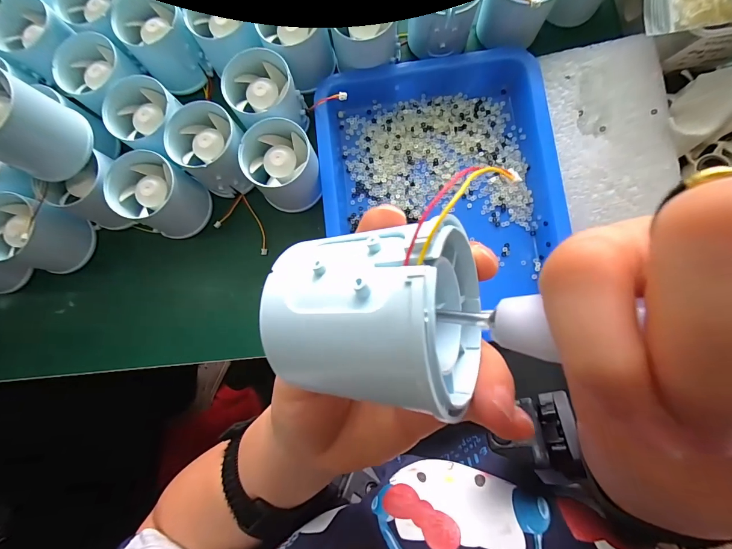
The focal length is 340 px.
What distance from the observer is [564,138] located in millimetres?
251

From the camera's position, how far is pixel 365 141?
0.28 m

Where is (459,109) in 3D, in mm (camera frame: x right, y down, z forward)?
(78, -137, 279)

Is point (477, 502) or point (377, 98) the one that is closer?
point (477, 502)

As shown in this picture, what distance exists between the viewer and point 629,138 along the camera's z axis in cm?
24.5

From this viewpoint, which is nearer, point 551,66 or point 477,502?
point 477,502

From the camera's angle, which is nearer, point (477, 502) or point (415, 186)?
point (477, 502)

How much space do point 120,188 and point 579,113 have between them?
348 mm

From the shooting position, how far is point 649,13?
8.45 inches

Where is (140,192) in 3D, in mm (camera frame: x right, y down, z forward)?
(-167, -61, 249)

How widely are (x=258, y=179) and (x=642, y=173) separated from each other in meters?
0.28

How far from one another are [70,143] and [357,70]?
0.22 m

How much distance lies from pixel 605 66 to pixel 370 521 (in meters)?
0.34

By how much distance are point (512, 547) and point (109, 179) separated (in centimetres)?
33.7

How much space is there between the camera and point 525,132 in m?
0.27

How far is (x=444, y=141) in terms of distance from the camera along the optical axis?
0.28 m

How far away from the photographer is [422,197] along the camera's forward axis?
0.894 feet

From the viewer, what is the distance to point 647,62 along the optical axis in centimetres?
24.4

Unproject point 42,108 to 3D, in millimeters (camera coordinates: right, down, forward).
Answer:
(-206, -105, 214)

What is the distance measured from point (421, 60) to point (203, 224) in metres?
0.23

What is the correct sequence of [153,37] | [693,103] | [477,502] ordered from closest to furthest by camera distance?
1. [477,502]
2. [693,103]
3. [153,37]

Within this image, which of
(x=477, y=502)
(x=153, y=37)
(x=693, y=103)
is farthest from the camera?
(x=153, y=37)

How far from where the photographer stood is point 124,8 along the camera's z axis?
26.4cm
